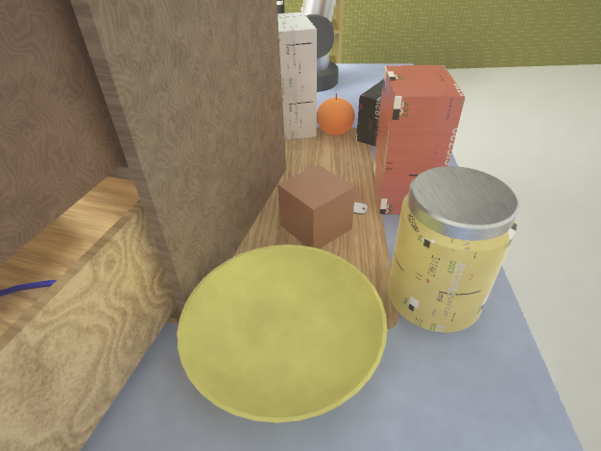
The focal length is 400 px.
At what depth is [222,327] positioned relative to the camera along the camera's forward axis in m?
0.357

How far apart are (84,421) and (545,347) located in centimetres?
143.4

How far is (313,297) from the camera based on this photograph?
38.4cm

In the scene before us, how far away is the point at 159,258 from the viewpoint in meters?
0.334

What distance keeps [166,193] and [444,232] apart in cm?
20.6

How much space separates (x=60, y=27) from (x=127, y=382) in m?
0.266

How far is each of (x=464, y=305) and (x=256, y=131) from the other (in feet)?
0.896

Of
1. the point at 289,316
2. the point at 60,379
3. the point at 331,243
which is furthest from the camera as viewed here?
the point at 331,243

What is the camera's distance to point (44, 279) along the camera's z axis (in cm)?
40.1

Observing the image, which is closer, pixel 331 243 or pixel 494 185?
pixel 494 185

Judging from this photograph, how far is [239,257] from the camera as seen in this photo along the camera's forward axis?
38.3 centimetres

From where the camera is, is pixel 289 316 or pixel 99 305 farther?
pixel 289 316

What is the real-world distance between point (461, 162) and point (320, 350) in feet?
6.826

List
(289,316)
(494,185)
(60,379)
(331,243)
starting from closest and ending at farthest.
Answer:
(60,379) < (494,185) < (289,316) < (331,243)

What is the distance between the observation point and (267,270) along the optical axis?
393 mm

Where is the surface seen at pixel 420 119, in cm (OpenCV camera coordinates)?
(12.3, -10.8, 40.3)

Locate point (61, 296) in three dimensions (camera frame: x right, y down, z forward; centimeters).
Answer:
(-14.4, 4.3, 24.0)

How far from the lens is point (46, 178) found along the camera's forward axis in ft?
0.704

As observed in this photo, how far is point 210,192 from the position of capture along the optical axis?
361 mm

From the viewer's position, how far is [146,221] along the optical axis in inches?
12.06

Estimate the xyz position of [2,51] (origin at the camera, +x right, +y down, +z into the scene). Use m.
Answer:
(-0.136, -0.080, 0.180)

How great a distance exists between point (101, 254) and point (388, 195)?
1.036 ft
